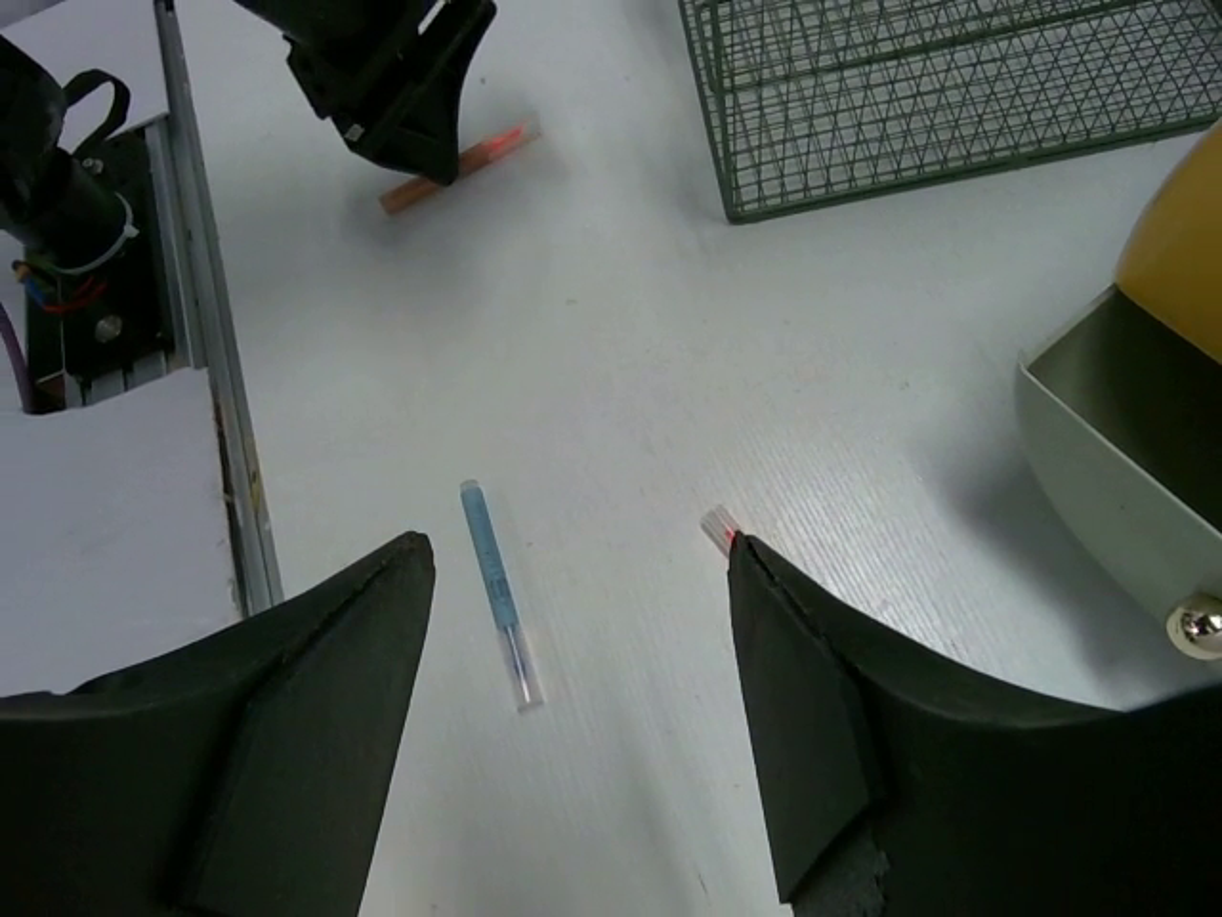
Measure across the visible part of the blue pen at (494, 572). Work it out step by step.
Real span ≈ 12.1 cm
Opposite edges: (469, 480), (531, 706)
Span in the image = √((531 - 469)² + (706 - 480)²) = 234 px
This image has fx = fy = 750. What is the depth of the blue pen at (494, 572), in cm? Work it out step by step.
Depth = focal length · real span / span in the image = 750 · 12.1 / 234 = 38.8 cm
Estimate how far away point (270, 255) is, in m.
0.488
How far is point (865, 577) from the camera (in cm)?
34.6
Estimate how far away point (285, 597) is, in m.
0.397
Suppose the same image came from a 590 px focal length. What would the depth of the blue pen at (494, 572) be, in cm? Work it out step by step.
Depth = focal length · real span / span in the image = 590 · 12.1 / 234 = 30.5 cm
